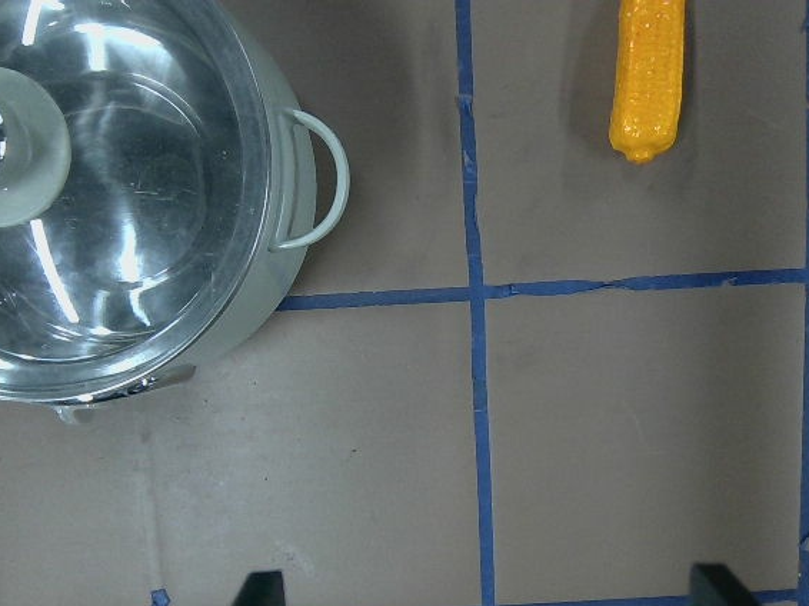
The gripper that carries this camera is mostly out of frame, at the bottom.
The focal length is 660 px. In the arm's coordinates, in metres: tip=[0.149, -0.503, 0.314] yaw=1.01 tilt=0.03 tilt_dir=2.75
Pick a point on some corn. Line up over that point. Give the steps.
Corn: at (651, 36)
Where the gripper would land: (454, 398)
Offset right in the picture ~ 0.124 m
Offset up in the picture ~ 0.231 m
Picture right, in the arm's axes = (cos(yaw), sin(yaw)) = (cos(1.01), sin(1.01)) = (0.532, 0.847)
Picture up, in the arm's axes = (-sin(yaw), cos(yaw)) = (-0.847, 0.532)
Move = offset right * picture right + offset up * picture up = 0.124 * (0.532, 0.847) + 0.231 * (-0.847, 0.532) = (-0.130, 0.228) m
Goal = tip + move = (0.149, -0.503) + (-0.130, 0.228) = (0.019, -0.275) m
Length of the move = sqrt((-0.130)**2 + 0.228**2) = 0.262 m
Lined up before the move (within 0.02 m)? 0.262 >= 0.02, so no
